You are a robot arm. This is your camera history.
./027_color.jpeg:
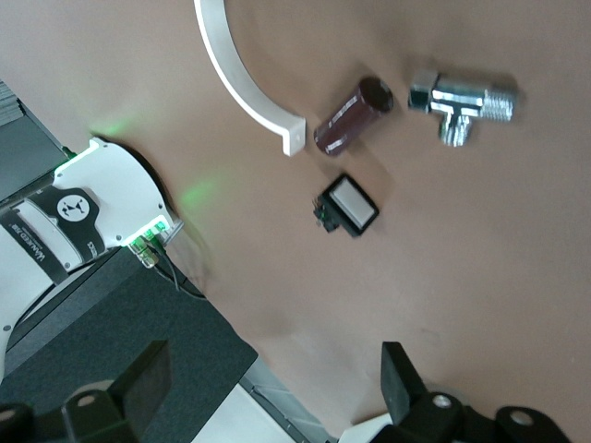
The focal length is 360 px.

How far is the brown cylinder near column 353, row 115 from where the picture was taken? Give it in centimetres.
approx. 24.4 cm

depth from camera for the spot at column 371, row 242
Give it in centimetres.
approx. 35.3 cm

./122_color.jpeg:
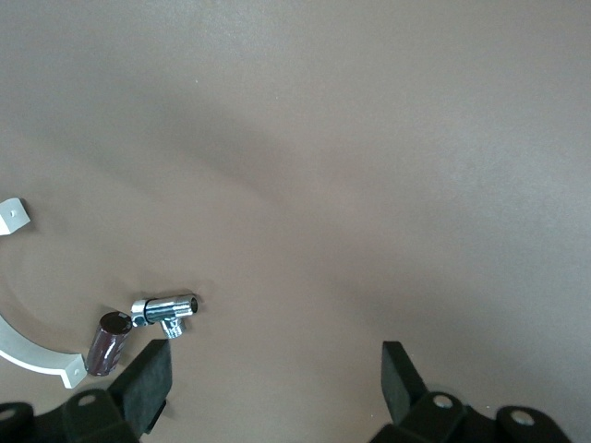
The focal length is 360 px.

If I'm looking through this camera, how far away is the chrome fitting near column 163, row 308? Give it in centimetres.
approx. 32.6 cm

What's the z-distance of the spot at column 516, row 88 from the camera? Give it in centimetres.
approx. 25.0 cm

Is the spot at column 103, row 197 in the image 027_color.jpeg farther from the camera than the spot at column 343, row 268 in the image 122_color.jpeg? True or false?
true

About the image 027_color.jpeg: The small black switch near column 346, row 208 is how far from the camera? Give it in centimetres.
approx. 30.7 cm

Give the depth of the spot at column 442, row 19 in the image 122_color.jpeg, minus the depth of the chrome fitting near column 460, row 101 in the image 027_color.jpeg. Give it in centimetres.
3.5 cm

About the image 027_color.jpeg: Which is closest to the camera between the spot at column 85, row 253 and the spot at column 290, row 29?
the spot at column 290, row 29

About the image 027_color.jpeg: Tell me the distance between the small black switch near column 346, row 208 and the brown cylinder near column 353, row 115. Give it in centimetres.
approx. 8.7 cm

